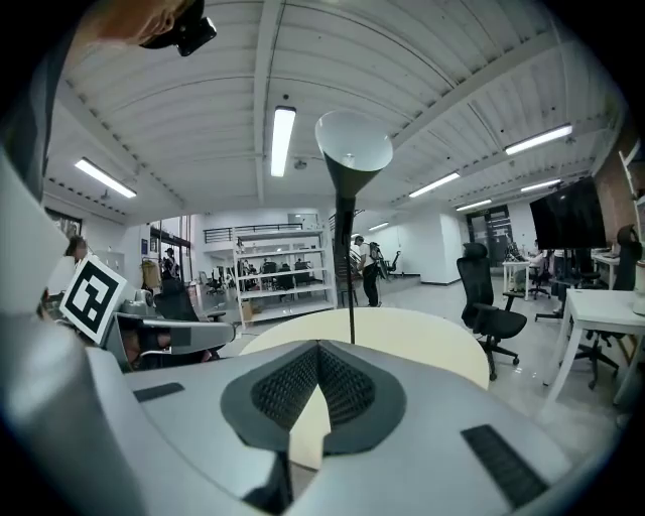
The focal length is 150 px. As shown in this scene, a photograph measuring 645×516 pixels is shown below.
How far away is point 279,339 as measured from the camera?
75.3cm

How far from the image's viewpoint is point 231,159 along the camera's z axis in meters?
2.008

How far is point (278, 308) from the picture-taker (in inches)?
134.07

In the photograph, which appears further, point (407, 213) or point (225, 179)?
point (407, 213)

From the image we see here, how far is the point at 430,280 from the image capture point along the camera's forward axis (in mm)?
4498

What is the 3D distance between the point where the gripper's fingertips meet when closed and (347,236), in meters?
0.286

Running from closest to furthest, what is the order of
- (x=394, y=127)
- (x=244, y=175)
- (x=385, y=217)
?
(x=394, y=127) → (x=244, y=175) → (x=385, y=217)

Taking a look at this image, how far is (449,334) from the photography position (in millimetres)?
543

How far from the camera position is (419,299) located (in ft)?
11.245

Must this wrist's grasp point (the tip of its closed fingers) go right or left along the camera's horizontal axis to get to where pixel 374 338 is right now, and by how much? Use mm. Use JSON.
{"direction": "right", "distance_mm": 269}

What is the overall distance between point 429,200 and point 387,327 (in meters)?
5.127

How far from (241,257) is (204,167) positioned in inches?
70.50

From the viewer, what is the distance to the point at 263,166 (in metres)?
2.367

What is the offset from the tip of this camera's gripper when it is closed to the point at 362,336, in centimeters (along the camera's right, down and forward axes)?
(22.1, 30.9, 60.4)

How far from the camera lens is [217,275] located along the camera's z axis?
222.60 inches

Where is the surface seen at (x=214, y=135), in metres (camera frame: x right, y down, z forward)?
(-1.390, -1.694, 1.433)

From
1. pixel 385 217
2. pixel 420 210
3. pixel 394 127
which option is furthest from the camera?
pixel 385 217

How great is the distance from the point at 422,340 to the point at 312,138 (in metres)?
2.592

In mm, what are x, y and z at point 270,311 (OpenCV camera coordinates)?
(-1090, 1081, 3262)

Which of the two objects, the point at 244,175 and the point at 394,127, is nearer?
the point at 394,127

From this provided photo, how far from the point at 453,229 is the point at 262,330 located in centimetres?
621.2

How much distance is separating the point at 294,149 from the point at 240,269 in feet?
8.308

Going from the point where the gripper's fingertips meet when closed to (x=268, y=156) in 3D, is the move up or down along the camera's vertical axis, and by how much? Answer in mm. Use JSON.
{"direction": "up", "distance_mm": 1642}

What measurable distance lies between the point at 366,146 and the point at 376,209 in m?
4.732

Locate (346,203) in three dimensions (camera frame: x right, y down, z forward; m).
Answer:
(0.057, -0.129, 0.312)

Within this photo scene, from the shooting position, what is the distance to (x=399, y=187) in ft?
11.702

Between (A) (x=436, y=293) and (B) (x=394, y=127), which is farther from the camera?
(A) (x=436, y=293)
